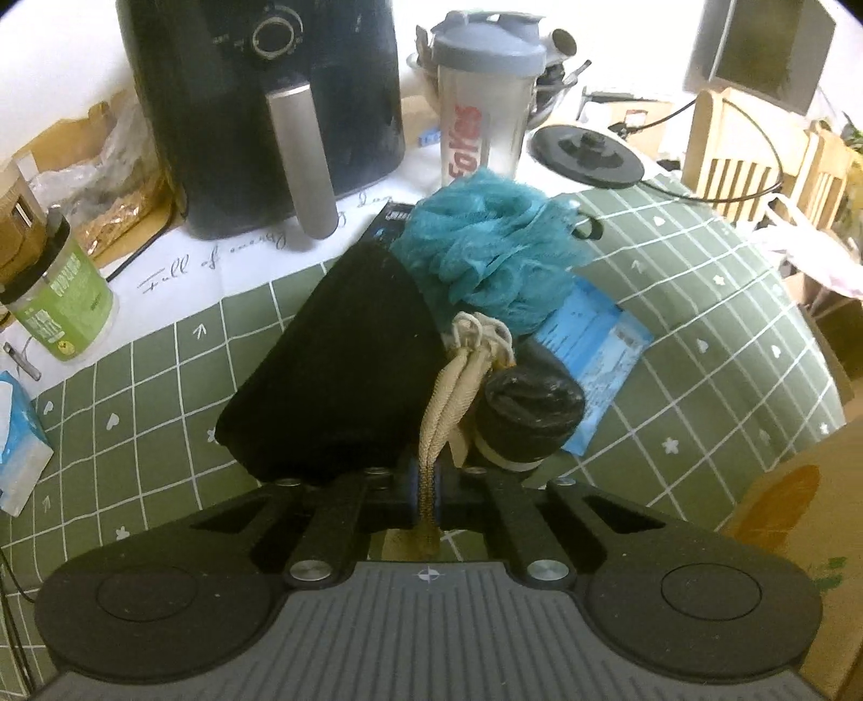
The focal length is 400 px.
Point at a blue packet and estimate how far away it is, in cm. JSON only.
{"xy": [598, 350], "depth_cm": 25.5}
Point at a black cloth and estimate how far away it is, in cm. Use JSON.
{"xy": [344, 366], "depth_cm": 15.6}
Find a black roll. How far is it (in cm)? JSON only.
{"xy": [528, 420], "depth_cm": 16.2}
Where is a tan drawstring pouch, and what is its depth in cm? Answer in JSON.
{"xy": [451, 388], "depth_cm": 15.1}
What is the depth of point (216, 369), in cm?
26.3
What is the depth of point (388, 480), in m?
0.101
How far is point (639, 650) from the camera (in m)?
0.036
